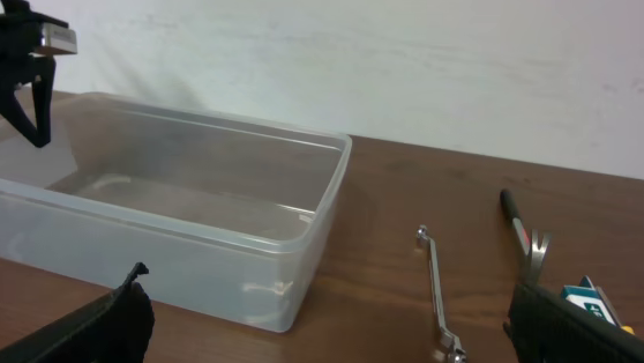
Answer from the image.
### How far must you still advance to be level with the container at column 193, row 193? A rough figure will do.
0.32 metres in the pointing direction.

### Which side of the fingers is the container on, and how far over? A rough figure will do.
Close to 0.16 metres left.

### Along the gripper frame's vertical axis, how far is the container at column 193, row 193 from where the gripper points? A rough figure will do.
You'd move 0.13 metres down.

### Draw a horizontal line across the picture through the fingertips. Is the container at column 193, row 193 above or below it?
The container at column 193, row 193 appears above the fingertips in the picture.

